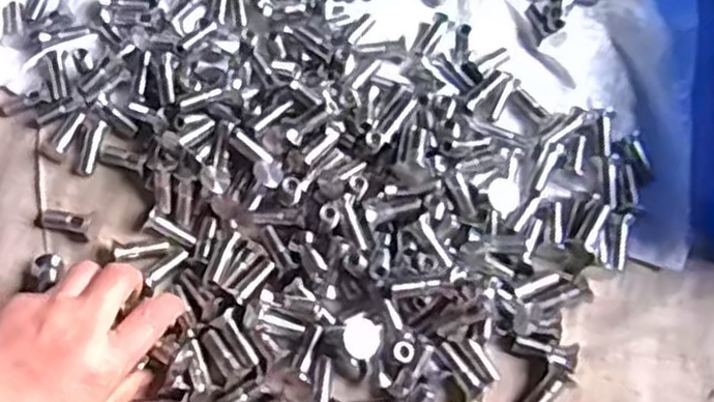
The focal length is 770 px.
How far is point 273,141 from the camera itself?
0.494 m

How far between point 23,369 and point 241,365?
12.3 centimetres

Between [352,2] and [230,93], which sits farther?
[352,2]

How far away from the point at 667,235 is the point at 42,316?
383mm

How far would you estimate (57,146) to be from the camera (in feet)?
1.607

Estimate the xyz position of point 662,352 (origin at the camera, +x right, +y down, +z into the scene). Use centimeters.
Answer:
(18.0, 8.9, 51.5)

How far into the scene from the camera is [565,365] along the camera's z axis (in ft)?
1.570

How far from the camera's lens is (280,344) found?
46.6 centimetres

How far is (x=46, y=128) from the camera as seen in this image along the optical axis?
0.495 meters

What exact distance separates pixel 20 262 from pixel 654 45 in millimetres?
455

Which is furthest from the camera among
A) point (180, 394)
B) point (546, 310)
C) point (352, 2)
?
point (352, 2)

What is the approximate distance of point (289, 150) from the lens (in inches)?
19.39

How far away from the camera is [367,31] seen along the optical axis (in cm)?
55.3

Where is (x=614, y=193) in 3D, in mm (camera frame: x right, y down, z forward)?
(161, -8, 529)

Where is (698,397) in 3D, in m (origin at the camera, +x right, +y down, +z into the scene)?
(0.195, 0.112, 0.504)

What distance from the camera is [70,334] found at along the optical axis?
1.268ft

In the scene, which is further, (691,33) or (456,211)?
(691,33)

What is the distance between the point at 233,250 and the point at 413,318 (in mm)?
115

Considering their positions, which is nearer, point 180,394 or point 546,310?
point 180,394

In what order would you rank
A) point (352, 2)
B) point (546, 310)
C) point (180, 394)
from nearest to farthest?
point (180, 394), point (546, 310), point (352, 2)

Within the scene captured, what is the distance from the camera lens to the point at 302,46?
529 mm

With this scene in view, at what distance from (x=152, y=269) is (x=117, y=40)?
16.6cm

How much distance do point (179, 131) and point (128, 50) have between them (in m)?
0.075
